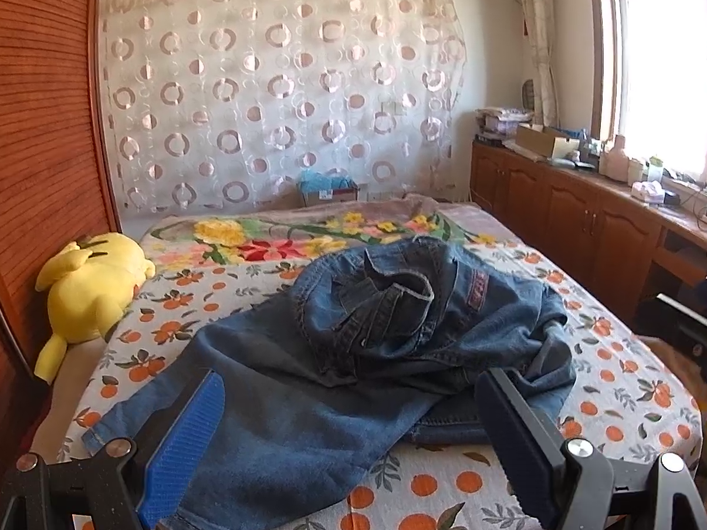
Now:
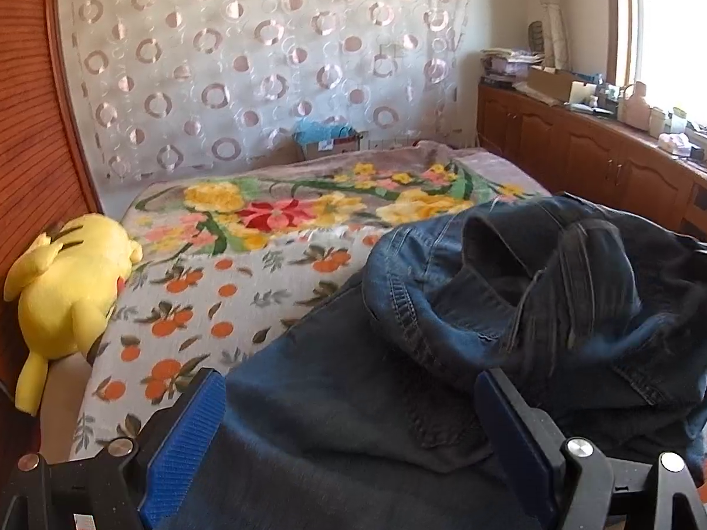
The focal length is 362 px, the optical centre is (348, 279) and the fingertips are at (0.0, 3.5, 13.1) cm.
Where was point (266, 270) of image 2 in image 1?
[247, 275]
